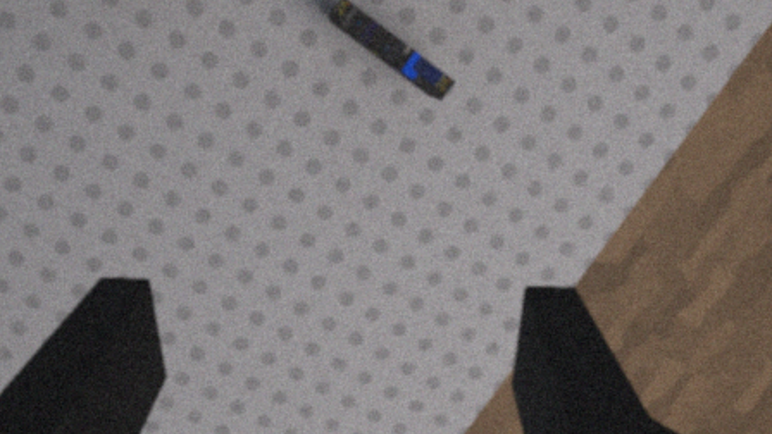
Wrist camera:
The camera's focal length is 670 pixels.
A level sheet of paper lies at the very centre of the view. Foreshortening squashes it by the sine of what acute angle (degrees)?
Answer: 75
